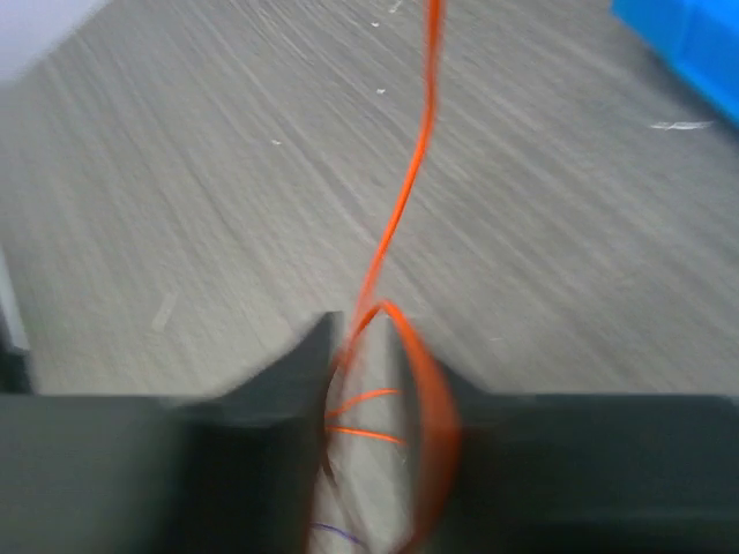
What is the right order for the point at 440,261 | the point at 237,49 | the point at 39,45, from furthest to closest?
1. the point at 39,45
2. the point at 237,49
3. the point at 440,261

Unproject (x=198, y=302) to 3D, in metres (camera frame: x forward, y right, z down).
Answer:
(0.266, -0.102, 0.016)

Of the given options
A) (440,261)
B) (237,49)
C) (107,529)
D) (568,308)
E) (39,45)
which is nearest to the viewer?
(107,529)

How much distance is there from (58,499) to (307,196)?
0.24 metres

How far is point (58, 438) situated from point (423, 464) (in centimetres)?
9.4

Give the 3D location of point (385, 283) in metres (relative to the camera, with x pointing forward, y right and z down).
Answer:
(0.233, 0.007, 0.004)

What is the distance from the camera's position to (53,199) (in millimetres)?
339

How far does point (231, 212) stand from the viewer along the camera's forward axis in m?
0.28

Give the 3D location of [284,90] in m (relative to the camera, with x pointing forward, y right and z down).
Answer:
(0.300, -0.058, -0.124)

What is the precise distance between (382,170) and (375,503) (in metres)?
0.17

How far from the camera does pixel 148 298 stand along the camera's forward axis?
0.28 meters

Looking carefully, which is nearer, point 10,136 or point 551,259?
point 551,259

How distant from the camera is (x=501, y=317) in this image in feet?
0.69

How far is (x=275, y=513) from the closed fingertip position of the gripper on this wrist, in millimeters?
72

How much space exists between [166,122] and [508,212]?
0.829 ft

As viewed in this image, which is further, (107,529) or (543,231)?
(543,231)

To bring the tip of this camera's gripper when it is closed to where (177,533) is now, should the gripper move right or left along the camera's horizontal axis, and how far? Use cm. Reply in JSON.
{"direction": "left", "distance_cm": 1.9}

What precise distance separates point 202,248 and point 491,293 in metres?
0.17

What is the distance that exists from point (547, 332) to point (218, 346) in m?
0.17

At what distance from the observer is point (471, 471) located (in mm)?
60

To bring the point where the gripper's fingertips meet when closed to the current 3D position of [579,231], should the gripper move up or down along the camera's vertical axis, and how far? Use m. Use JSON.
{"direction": "up", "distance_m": 0.039}

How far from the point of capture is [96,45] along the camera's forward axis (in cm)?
38.9

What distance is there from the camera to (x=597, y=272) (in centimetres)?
20.3

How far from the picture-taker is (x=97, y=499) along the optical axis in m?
0.04

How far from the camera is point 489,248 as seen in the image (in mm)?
222

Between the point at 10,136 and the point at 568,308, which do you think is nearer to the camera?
the point at 568,308

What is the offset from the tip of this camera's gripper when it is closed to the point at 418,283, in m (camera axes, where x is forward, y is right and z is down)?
(0.078, 0.027, -0.014)
